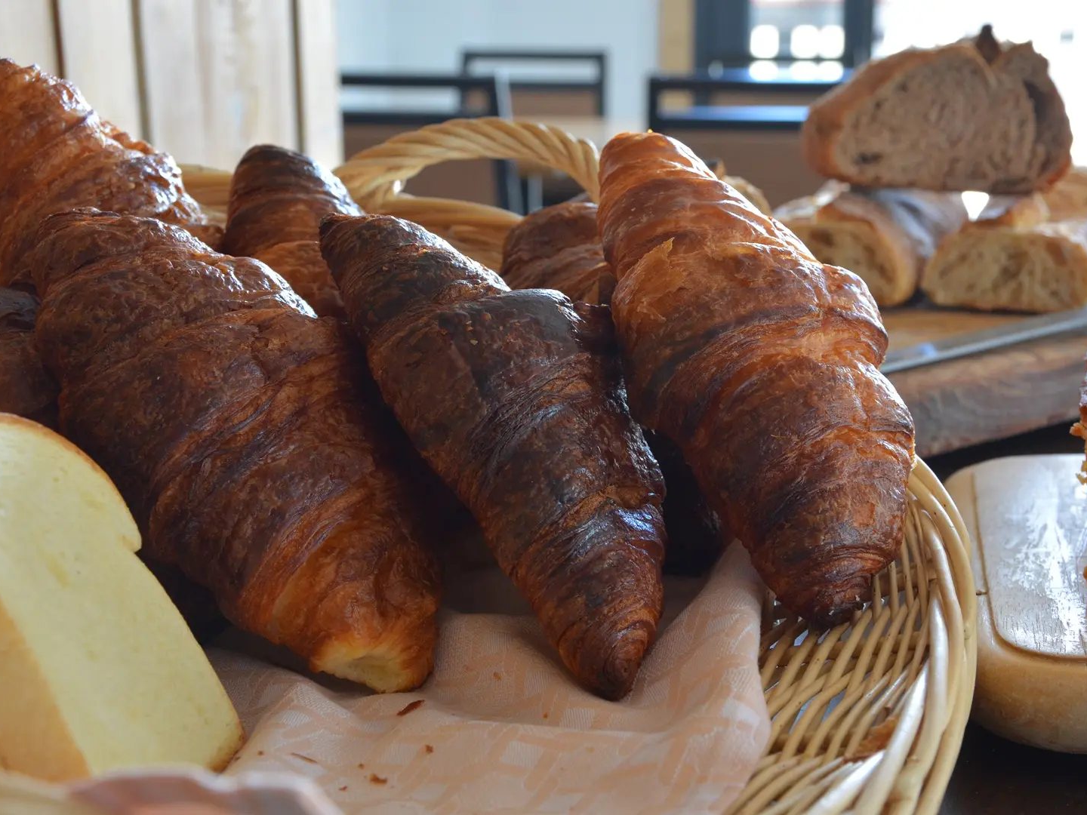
Range to the woven basket handle at 460,146? In mm, please.
Answer: 672
Measure the croissant at 755,373 for me, longest side. In mm, please.
Answer: 149
Camera distance of the croissant at 755,373? In mm, please.
Answer: 495
Judging by the image, how wide do you think the croissant at 755,373 is? In mm, please.
Answer: 72
